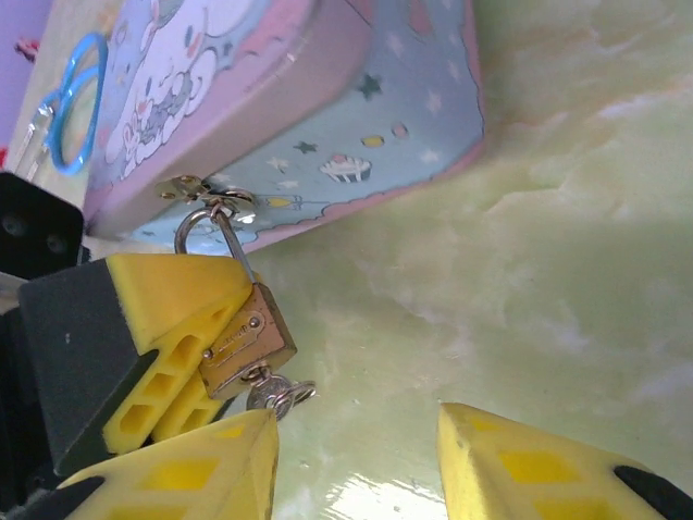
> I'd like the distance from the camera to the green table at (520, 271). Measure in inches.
5.9 inches
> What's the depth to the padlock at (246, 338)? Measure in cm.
12.9 centimeters
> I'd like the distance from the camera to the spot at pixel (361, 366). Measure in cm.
18.1 centimeters
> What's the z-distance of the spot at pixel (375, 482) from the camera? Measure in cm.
16.6 centimeters
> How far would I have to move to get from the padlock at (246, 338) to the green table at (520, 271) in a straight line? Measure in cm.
9.7 centimeters
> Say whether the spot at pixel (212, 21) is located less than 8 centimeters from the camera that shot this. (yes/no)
No
